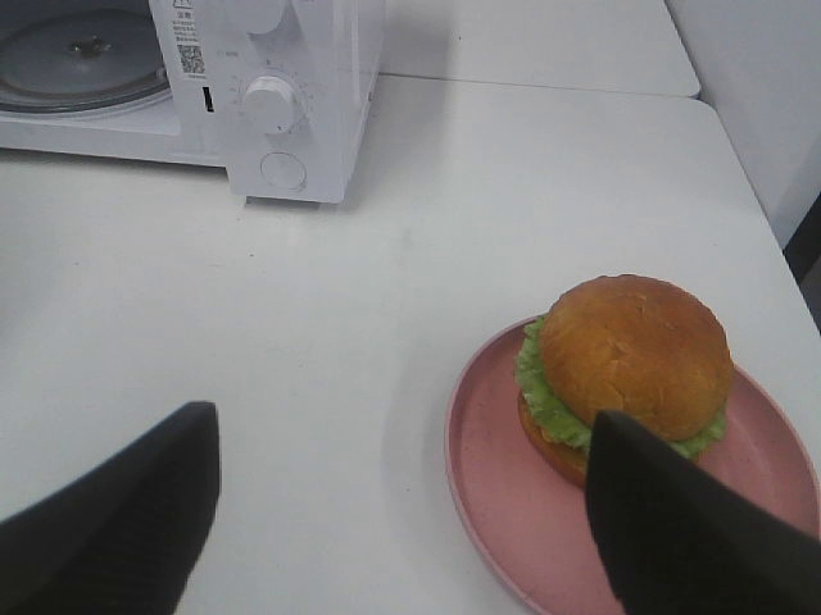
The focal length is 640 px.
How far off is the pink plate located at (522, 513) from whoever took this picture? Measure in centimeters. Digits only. 35.3
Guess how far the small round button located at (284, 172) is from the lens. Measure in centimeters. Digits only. 49.4
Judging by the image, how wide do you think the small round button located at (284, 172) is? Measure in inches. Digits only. 1.4
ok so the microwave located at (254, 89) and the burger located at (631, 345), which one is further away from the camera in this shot microwave
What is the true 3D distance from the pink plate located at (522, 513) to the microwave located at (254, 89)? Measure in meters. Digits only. 0.316
